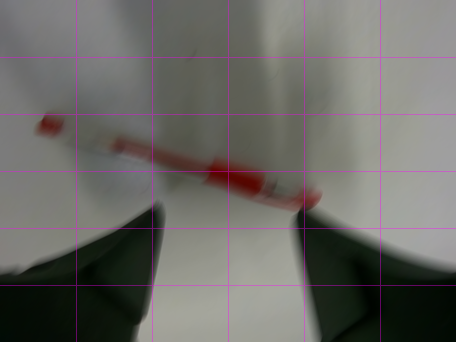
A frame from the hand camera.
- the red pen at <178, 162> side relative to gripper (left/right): left
